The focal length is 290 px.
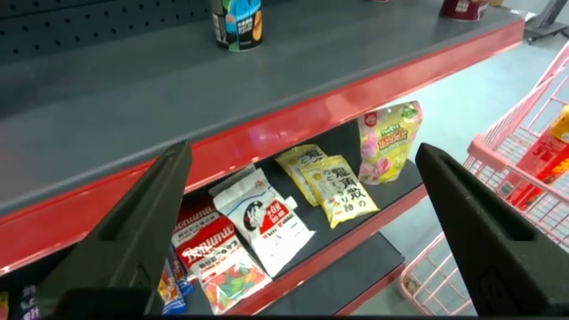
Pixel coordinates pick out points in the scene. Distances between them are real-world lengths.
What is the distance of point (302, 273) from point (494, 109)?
2079 millimetres

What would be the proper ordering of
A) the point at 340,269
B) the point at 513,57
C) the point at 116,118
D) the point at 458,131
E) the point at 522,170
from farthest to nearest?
the point at 513,57 > the point at 458,131 > the point at 340,269 > the point at 522,170 > the point at 116,118

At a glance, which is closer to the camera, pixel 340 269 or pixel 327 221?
pixel 327 221

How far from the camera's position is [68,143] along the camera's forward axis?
10.57 inches

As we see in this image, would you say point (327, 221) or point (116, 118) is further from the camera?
point (327, 221)

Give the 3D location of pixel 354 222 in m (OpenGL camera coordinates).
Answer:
(0.166, -0.131, -0.689)

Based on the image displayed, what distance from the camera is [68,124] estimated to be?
0.292 meters

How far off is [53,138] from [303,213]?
0.525 m

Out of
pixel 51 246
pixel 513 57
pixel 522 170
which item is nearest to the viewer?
pixel 51 246

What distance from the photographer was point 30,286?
0.578 metres

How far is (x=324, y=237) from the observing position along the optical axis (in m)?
0.662

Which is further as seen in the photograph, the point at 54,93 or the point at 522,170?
the point at 522,170

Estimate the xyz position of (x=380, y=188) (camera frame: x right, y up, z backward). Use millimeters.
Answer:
(253, -55, -757)

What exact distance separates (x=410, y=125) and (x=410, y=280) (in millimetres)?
582

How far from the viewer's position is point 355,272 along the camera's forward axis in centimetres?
100.2

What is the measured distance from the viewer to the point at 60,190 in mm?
229

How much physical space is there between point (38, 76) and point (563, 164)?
845mm

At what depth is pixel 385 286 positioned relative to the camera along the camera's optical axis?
3.408 feet

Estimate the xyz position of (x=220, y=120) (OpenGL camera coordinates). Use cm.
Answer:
(-6.2, 4.6, -28.1)

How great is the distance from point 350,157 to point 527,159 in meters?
0.393

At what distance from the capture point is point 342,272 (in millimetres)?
1004

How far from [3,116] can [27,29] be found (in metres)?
0.164

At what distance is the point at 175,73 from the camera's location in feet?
1.173
